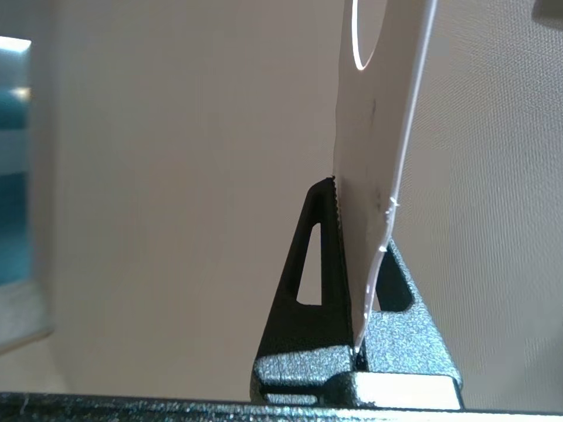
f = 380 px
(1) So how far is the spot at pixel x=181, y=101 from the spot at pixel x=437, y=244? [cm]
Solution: 28.8
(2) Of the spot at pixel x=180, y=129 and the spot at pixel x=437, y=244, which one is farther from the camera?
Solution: spot at pixel x=180, y=129
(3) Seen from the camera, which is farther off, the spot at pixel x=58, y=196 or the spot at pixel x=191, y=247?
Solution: spot at pixel x=58, y=196
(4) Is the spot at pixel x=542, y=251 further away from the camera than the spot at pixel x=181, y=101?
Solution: no
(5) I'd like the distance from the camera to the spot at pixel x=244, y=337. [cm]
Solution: 35.5
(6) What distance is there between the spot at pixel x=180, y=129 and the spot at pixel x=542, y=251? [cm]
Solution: 33.3
